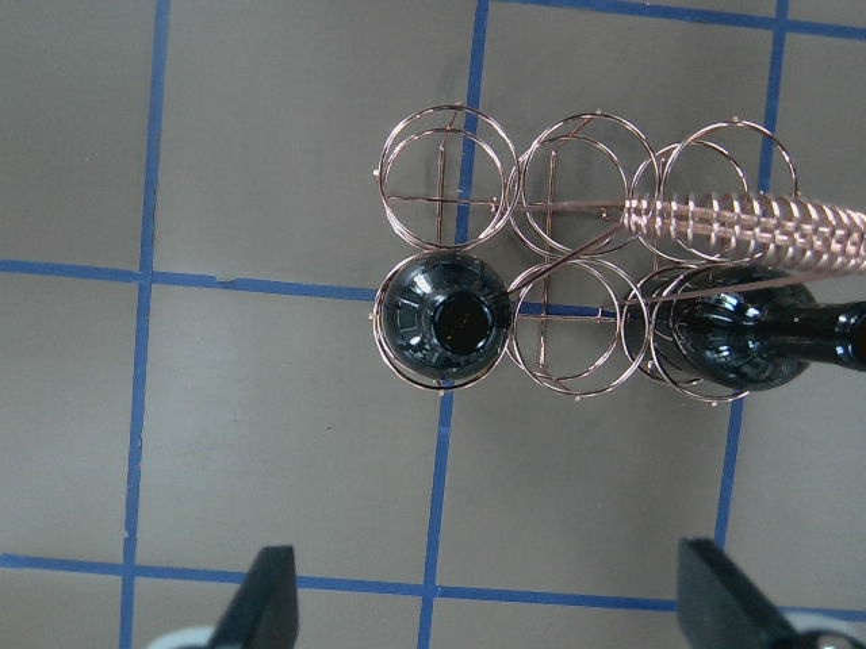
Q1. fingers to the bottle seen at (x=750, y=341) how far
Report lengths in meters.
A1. 0.231 m

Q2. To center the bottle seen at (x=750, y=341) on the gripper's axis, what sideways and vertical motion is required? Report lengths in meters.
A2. right by 0.152 m, then up by 0.034 m

